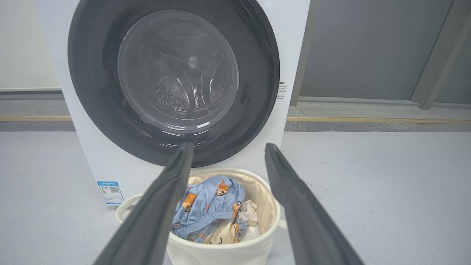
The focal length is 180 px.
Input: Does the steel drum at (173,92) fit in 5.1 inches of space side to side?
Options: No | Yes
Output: No
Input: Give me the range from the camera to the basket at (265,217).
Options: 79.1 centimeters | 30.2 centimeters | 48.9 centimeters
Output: 48.9 centimeters
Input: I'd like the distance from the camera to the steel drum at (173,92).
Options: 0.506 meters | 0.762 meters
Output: 0.506 meters
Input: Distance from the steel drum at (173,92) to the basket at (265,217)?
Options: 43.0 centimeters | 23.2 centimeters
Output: 43.0 centimeters
